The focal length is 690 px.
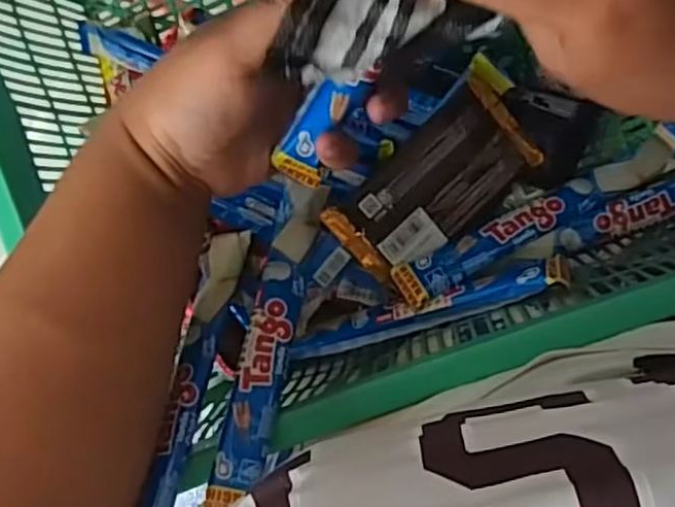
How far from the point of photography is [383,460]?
22.5 cm

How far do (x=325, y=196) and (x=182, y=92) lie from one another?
0.442 feet

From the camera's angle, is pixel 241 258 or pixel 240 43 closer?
pixel 240 43

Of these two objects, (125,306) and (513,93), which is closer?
(125,306)

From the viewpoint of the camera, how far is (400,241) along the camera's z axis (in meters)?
0.387

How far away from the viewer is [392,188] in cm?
38.3

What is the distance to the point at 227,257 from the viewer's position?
1.283 ft

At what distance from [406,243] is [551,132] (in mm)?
108

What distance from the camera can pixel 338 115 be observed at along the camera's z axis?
0.314m

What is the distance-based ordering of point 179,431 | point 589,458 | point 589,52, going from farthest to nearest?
point 179,431 → point 589,52 → point 589,458

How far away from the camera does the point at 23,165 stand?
374 millimetres

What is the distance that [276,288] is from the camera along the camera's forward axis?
1.210 ft

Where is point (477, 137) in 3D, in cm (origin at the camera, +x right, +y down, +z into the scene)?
(8.0, -6.6, 39.0)

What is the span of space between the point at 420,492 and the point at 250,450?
15.2 cm

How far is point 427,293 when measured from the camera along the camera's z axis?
14.81 inches

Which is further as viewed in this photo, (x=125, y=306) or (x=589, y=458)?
(x=125, y=306)

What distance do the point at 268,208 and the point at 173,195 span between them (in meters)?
0.106

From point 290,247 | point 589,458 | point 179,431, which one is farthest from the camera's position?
point 290,247

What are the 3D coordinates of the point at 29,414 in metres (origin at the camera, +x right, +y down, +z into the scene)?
(-0.119, 0.062, 0.275)

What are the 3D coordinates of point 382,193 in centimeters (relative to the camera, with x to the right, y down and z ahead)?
(2.5, -3.3, 38.1)

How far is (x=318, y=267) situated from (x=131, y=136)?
133 mm

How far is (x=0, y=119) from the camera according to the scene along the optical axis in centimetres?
37.2
